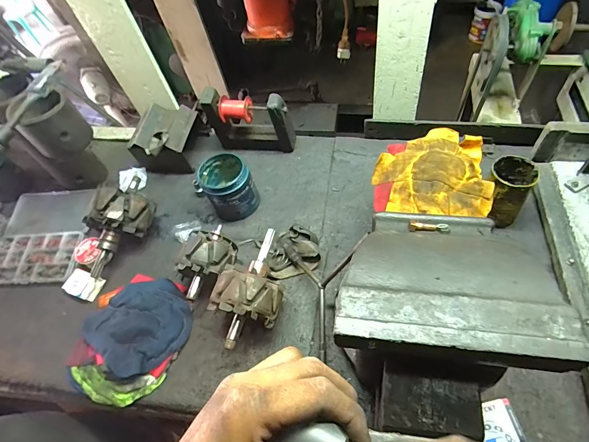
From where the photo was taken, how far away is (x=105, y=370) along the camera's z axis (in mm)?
552

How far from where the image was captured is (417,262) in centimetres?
31.7

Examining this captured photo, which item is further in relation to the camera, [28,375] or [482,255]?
[28,375]

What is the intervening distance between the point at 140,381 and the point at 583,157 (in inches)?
34.40

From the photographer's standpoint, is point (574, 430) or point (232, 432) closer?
point (232, 432)

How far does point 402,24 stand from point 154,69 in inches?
24.46

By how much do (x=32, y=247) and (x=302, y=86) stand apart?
0.993 meters

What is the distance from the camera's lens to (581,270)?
0.506m

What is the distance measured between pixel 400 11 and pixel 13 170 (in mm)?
874

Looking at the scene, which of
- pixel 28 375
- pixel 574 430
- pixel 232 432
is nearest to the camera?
pixel 232 432

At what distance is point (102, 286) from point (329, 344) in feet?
1.441

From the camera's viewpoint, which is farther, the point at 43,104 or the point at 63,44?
the point at 63,44

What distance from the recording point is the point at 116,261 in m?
0.700

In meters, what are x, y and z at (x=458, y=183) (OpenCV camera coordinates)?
(0.231, -0.052, 0.457)

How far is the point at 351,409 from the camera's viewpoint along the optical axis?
201mm

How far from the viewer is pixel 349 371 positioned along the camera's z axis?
511 mm

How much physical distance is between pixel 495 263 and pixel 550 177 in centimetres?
45.1

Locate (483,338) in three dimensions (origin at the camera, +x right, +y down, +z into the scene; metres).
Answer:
(0.148, 0.092, 0.251)

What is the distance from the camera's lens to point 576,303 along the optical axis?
483mm

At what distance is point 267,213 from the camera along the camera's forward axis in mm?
692

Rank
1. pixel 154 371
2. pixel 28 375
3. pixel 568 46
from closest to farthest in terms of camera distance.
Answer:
pixel 154 371, pixel 28 375, pixel 568 46

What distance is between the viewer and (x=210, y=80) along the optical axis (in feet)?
4.168

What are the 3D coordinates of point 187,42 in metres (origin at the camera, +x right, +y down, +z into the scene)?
(-0.344, -0.582, 1.160)
